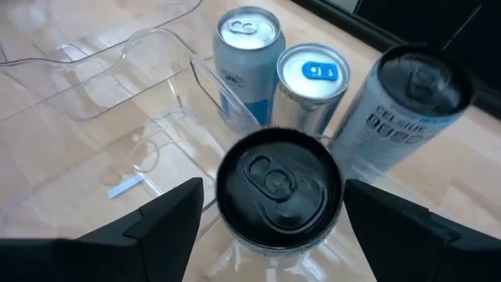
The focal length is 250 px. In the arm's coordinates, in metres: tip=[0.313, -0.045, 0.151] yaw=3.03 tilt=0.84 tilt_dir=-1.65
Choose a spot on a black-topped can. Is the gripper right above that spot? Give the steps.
Black-topped can: at (279, 181)
Spot straight below the gripper: (275, 188)
Gap right in the picture ≈ 0.002 m
Gap up in the picture ≈ 0.003 m
Picture right, in the arm's axes = (cos(yaw), sin(yaw)) = (cos(3.03), sin(3.03)) = (-0.994, 0.111)
Picture up, in the arm's axes = (-sin(yaw), cos(yaw)) = (-0.111, -0.994)
Move = gap right × picture right + gap up × picture up = 0.002 × (-0.994, 0.111) + 0.003 × (-0.111, -0.994) = (-0.002, -0.003) m
New position = tip + move = (0.313, -0.045) + (-0.002, -0.003) = (0.311, -0.048) m
Distance to move = √((-0.002)² + (-0.003)²) = 0.004 m
Lined up (within 0.02 m)? 0.004 < 0.02, so yes
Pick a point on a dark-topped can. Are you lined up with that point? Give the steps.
Dark-topped can: at (415, 96)
Spot straight below the gripper: (275, 188)
Gap right in the picture ≈ 0.081 m
Gap up in the picture ≈ 0.053 m
Picture right, in the arm's axes = (cos(yaw), sin(yaw)) = (cos(3.03), sin(3.03)) = (-0.994, 0.111)
Picture up, in the arm's axes = (-sin(yaw), cos(yaw)) = (-0.111, -0.994)
Move = gap right × picture right + gap up × picture up = 0.081 × (-0.994, 0.111) + 0.053 × (-0.111, -0.994) = (-0.086, -0.044) m
New position = tip + move = (0.313, -0.045) + (-0.086, -0.044) = (0.227, -0.089) m
Distance to move = √((-0.086)² + (-0.044)²) = 0.097 m
Lined up (within 0.02 m)? 0.097 ≥ 0.02, so no
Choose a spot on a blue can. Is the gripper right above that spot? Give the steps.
Blue can: at (249, 39)
Spot straight below the gripper: (275, 188)
Gap right in the picture ≈ -0.014 m
Gap up in the picture ≈ 0.135 m
Picture right, in the arm's axes = (cos(yaw), sin(yaw)) = (cos(3.03), sin(3.03)) = (-0.994, 0.111)
Picture up, in the arm's axes = (-sin(yaw), cos(yaw)) = (-0.111, -0.994)
Move = gap right × picture right + gap up × picture up = -0.014 × (-0.994, 0.111) + 0.135 × (-0.111, -0.994) = (-0.001, -0.136) m
New position = tip + move = (0.313, -0.045) + (-0.001, -0.136) = (0.312, -0.181) m
Distance to move = √((-0.001)² + (-0.136)²) = 0.136 m
Lined up (within 0.02 m)? 0.136 ≥ 0.02, so no
